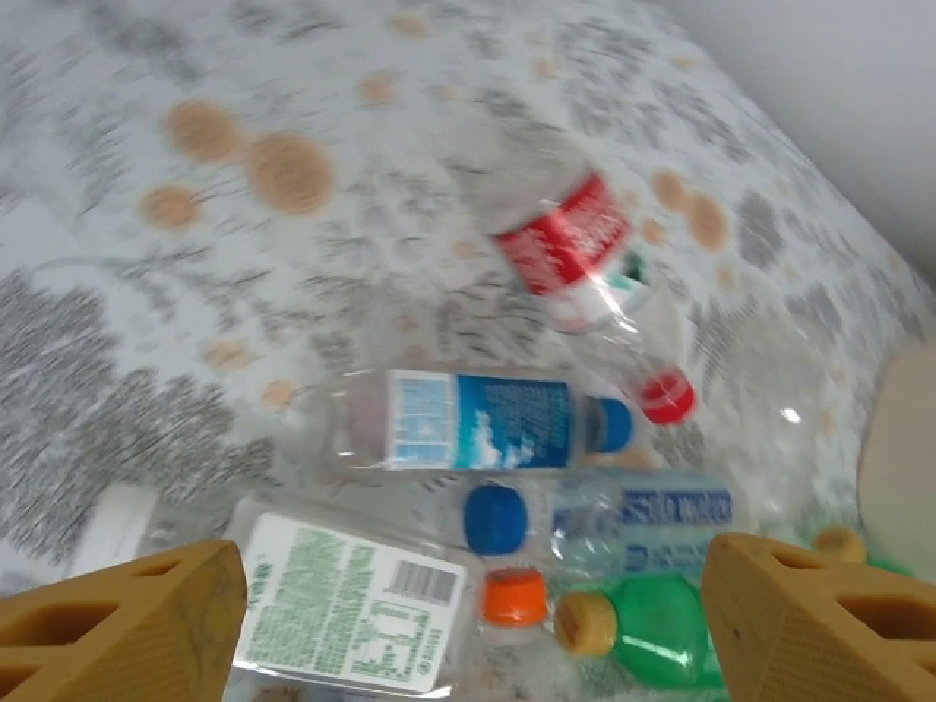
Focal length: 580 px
**Question:** For a two-finger grasp, how wide is the blue label near [457, 423]? Roughly is fine. Write numbers in words.
**Answer:** Four centimetres

**Question:** I want to know how far the green bottle near [645, 622] is from the camera. Roughly is fine. Write numbers in words.
**Answer:** Twenty-nine centimetres

**Question:** What's the distance from my viewpoint to the white cap? Roughly is fine. Write numbers in words.
**Answer:** Twenty-one centimetres

